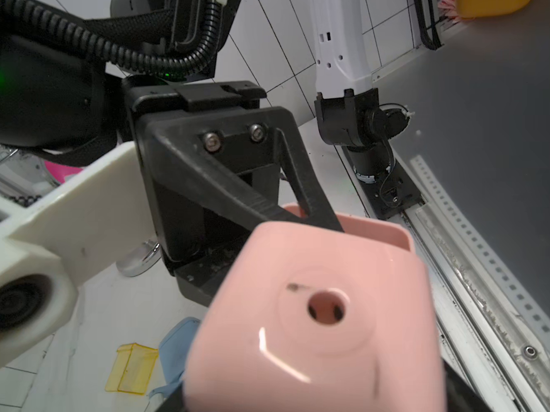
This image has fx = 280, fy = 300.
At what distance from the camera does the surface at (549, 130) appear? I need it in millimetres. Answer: Maybe 333 mm.
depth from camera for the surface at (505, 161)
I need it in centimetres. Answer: 34.0 cm, roughly.
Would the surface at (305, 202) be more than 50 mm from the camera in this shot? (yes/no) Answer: yes
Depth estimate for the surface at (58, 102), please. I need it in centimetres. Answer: The surface at (58, 102) sits about 15.2 cm away.
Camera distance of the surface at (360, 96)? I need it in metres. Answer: Roughly 0.343 m.
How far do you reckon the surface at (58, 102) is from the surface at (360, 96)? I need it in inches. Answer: My estimate is 11.8 in.
